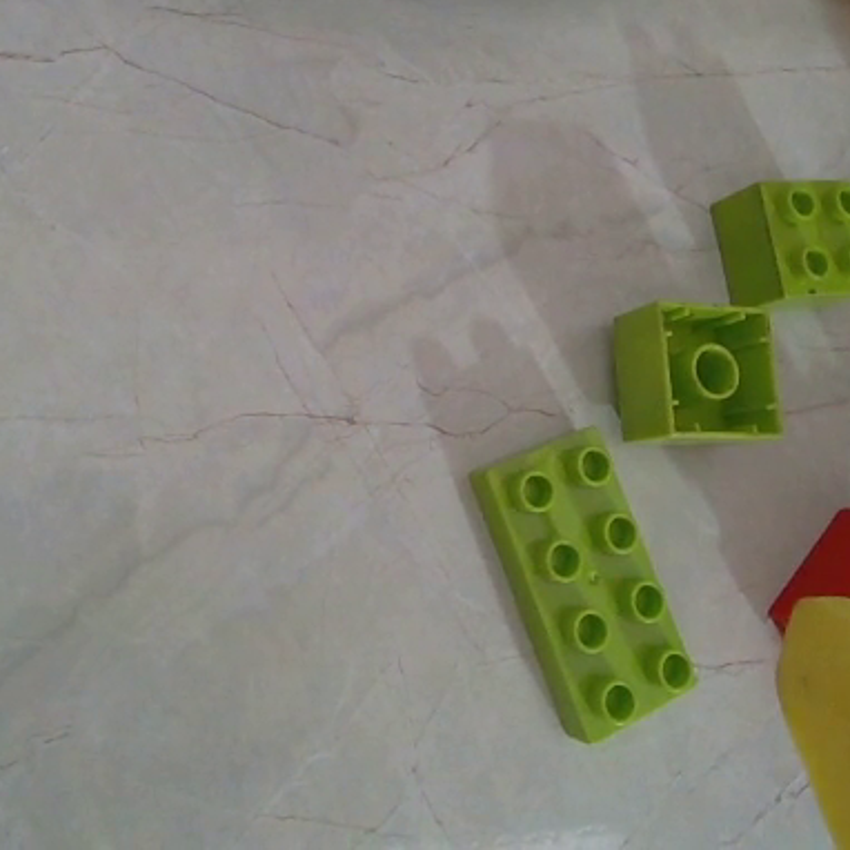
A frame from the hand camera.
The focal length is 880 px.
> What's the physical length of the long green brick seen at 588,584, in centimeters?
6.1 cm
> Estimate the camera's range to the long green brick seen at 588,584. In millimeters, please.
195 mm
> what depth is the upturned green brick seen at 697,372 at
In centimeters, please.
21.1 cm
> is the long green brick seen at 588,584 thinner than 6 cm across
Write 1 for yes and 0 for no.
1
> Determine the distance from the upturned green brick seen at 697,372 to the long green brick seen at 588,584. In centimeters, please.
5.8 cm
